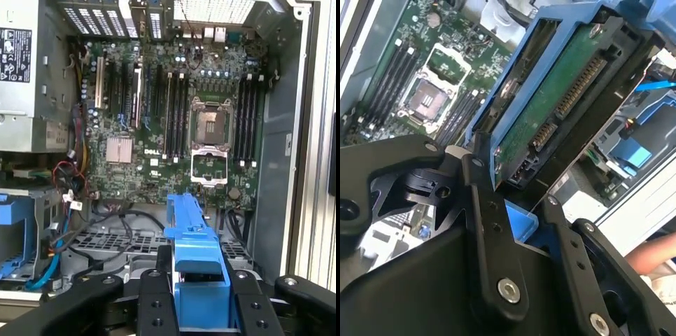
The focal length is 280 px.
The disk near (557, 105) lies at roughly 11 centimeters from the camera.
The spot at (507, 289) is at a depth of 7 centimeters.
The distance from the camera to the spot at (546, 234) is 11 centimeters.
